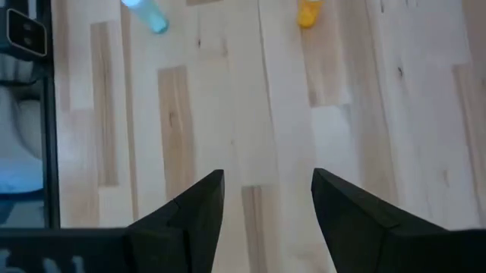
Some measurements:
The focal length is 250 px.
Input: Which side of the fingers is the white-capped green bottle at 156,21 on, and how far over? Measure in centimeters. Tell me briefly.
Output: 12 cm to the left or so.
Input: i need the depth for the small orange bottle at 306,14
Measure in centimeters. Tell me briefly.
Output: 26 cm or so.
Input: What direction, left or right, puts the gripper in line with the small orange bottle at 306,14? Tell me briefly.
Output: Going by the photo, right.
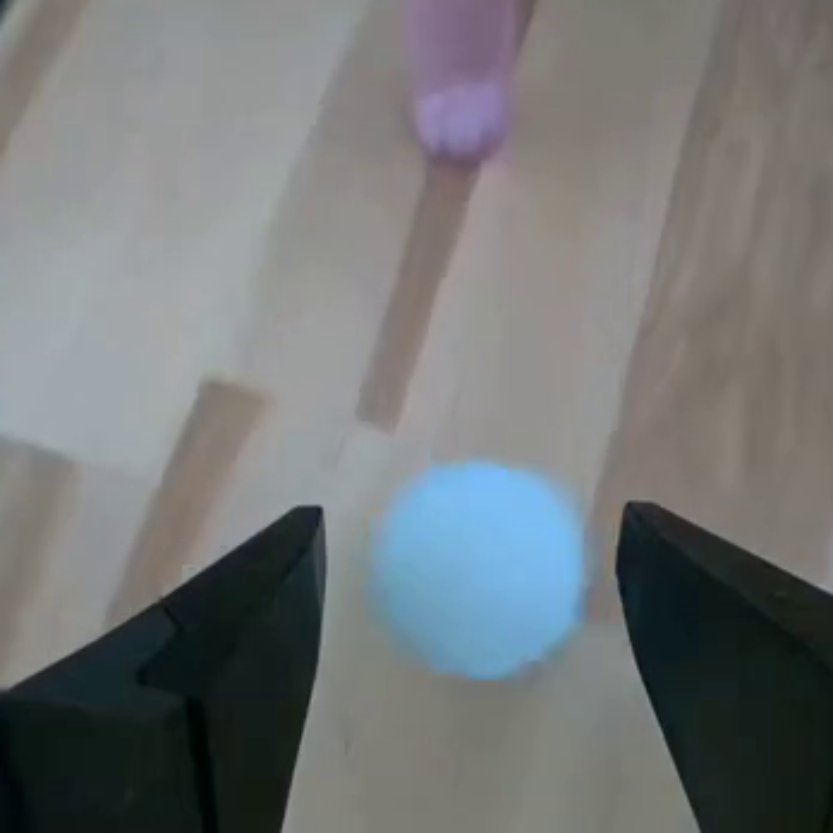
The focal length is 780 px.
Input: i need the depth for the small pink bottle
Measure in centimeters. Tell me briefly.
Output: 14 cm or so.
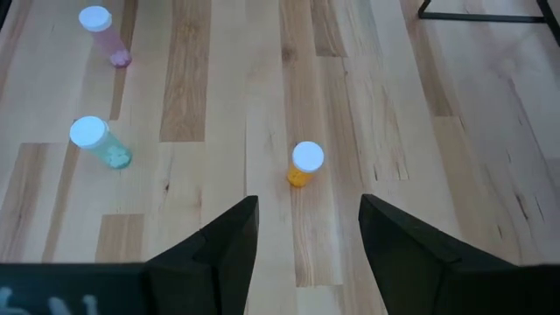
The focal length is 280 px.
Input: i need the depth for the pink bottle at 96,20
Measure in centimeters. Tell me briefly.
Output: 27 cm or so.
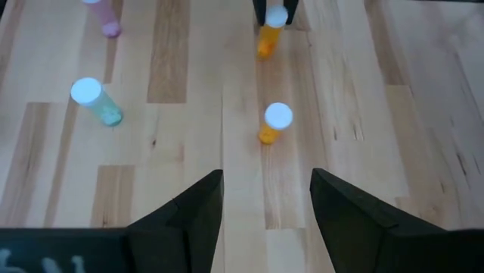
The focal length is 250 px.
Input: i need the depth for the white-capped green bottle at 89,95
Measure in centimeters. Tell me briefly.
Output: 22 cm or so.
